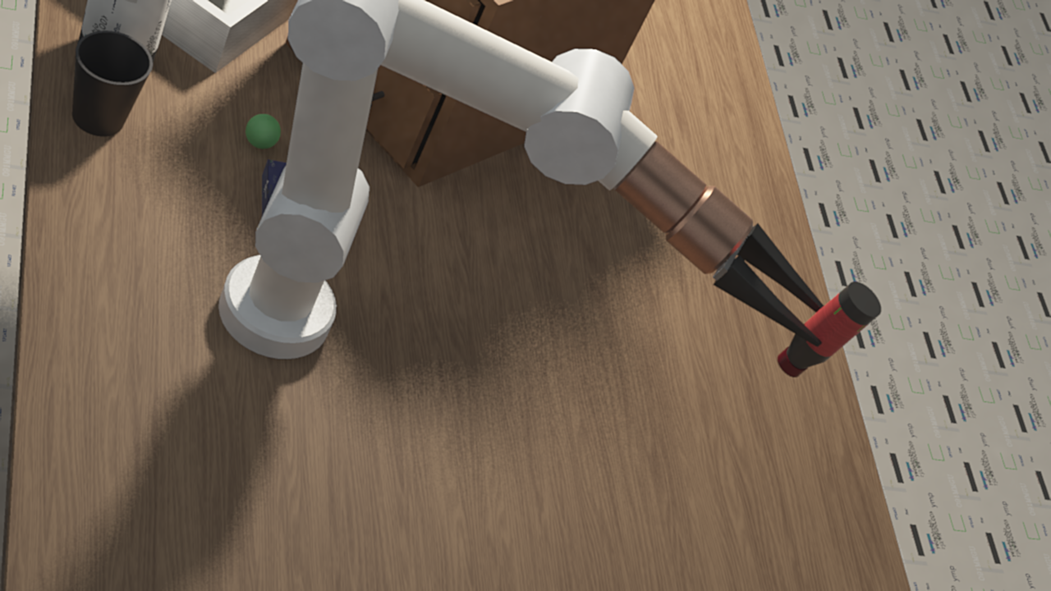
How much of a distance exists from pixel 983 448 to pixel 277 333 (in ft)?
6.738

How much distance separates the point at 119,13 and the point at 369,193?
1.137ft

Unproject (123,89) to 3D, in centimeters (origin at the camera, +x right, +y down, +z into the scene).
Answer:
(-43.4, -22.3, 216.9)

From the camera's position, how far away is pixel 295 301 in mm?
2082

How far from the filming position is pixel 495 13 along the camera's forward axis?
2160 mm

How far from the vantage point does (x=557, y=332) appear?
2277mm

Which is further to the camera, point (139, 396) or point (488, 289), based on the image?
point (488, 289)

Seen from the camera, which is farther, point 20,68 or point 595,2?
point 20,68

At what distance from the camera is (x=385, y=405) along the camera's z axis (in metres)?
2.122

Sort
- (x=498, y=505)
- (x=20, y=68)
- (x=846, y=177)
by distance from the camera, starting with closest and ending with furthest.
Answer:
(x=498, y=505) → (x=20, y=68) → (x=846, y=177)

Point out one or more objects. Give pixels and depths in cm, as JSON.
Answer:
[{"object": "ball", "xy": [263, 131], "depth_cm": 227.7}, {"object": "bottle", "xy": [832, 328], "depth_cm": 197.4}]

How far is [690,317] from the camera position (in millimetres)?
2368

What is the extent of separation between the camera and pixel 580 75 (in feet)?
6.424

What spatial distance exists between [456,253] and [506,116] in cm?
40.3

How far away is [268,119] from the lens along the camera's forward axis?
2.283 meters

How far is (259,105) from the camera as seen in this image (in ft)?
7.715

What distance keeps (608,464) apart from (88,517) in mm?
572

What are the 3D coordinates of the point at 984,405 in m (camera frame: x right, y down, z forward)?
(0.884, 0.213, 3.869)
